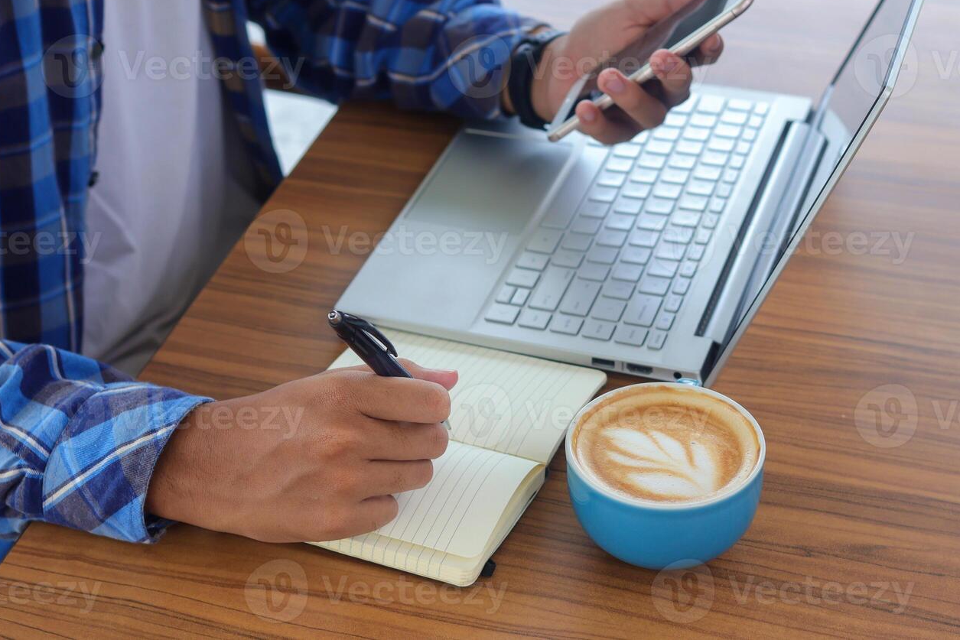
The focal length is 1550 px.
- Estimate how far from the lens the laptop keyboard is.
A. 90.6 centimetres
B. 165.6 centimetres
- A. 90.6 centimetres
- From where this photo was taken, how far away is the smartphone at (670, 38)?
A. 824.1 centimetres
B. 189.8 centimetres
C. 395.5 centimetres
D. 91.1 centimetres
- D. 91.1 centimetres
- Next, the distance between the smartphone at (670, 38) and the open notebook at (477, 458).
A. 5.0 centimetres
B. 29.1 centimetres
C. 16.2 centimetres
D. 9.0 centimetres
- B. 29.1 centimetres
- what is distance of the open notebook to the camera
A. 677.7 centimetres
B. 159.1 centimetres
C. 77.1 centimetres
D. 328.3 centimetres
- C. 77.1 centimetres
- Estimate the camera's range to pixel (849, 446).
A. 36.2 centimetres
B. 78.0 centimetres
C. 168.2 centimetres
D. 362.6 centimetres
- B. 78.0 centimetres
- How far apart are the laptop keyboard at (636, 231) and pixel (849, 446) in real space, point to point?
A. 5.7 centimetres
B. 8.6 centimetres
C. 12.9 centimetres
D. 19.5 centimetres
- D. 19.5 centimetres
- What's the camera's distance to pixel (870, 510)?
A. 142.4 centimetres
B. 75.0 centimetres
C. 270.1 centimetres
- B. 75.0 centimetres
